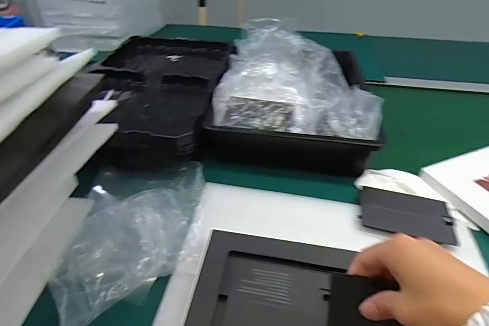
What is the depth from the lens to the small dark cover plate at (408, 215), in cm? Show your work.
Edges: (360, 205), (454, 225)
True size across the line of sight ≈ 13.5 cm
Size in the image = sqrt((454 - 360)^2 + (225 - 205)^2) = 96 px
Focal length ≈ 330 px
Distance = focal length * true size / size in the image = 330 * 13.5 / 96 = 46.4 cm
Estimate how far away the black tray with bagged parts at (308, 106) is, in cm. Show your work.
Edges: (201, 132), (385, 133)
True size across the line of sight ≈ 36.9 cm
Size in the image = sqrt((385 - 201)^2 + (133 - 132)^2) = 184 px
Distance = focal length * true size / size in the image = 330 * 36.9 / 184 = 66.2 cm
